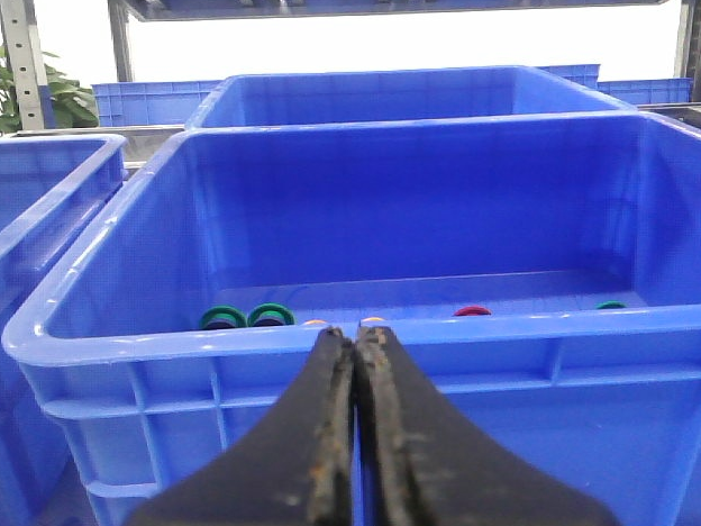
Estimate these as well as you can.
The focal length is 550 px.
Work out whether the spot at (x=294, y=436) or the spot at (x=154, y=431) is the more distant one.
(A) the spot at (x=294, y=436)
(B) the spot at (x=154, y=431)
B
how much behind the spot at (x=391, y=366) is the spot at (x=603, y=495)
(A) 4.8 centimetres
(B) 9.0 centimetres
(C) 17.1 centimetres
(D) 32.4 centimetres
C
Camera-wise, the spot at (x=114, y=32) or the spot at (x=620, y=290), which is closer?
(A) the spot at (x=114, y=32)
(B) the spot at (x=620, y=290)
B
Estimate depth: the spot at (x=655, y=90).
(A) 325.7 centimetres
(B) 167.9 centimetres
B
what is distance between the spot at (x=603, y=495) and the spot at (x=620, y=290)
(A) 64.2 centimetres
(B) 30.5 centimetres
B
